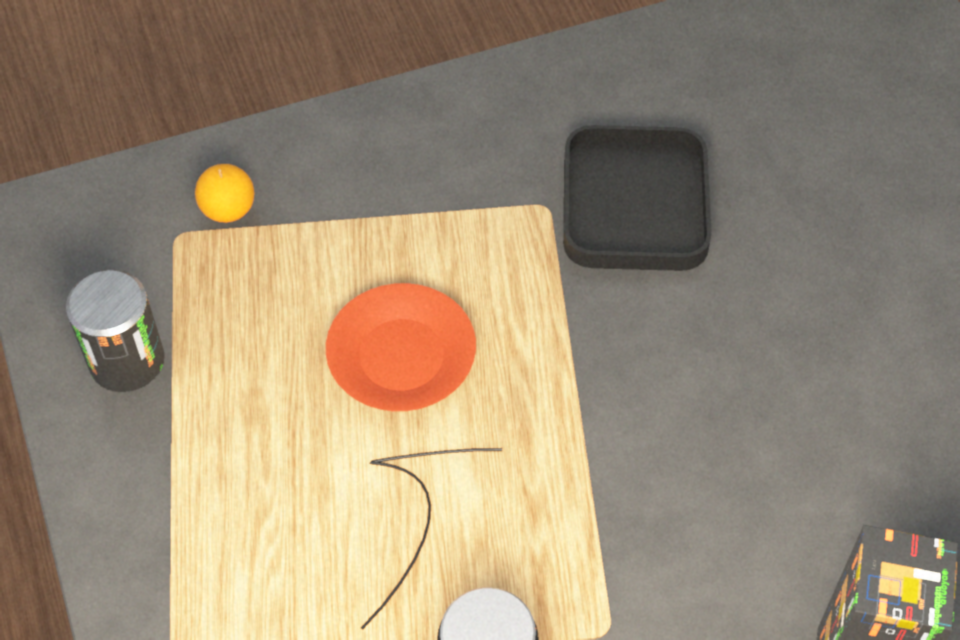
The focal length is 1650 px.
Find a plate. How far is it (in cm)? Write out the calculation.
Pixel: (400, 347)
Endpoints: (326, 347), (475, 347)
Span in the image = 475 - 326 = 149 px
True span ≈ 14.5 cm
Distance = focal length · true span / span in the image = 1650 · 14.5 / 149 = 160.6 cm
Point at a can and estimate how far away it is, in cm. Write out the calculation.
Pixel: (115, 330)
Endpoints: (95, 272), (135, 389)
Span in the image = √((135 - 95)² + (389 - 272)²) = 124 px
True span ≈ 12.4 cm
Distance = focal length · true span / span in the image = 1650 · 12.4 / 124 = 165.0 cm
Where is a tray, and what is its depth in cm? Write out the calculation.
Pixel: (636, 198)
Endpoints: (564, 196), (709, 199)
Span in the image = √((709 - 564)² + (199 - 196)²) = 145 px
True span ≈ 15.0 cm
Distance = focal length · true span / span in the image = 1650 · 15.0 / 145 = 170.7 cm
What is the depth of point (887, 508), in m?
1.525
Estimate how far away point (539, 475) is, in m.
1.541
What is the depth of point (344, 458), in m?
1.552
